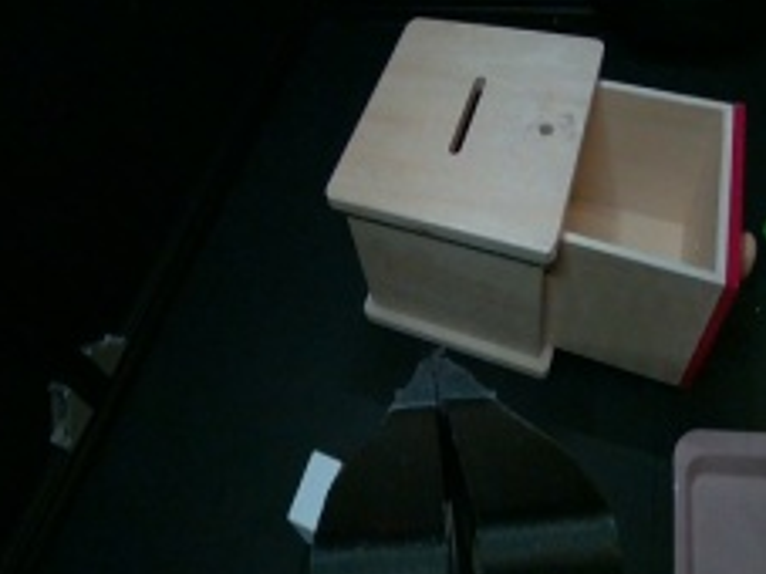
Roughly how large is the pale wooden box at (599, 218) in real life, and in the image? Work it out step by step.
Actual size: about 23.8 cm
Endpoints: (353, 140), (736, 262)
Apparent size = sqrt((736 - 353)^2 + (262 - 140)^2) = 402 px
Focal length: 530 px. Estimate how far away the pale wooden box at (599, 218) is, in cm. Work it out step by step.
Distance from the camera = focal length * actual size / apparent size = 530 * 23.8 / 402 = 31.4 cm
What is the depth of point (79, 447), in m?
0.41
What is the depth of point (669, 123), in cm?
35.1
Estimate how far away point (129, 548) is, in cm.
38.7
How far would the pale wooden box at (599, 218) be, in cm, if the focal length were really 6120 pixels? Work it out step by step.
Distance from the camera = focal length * actual size / apparent size = 6120 * 23.8 / 402 = 362.3 cm
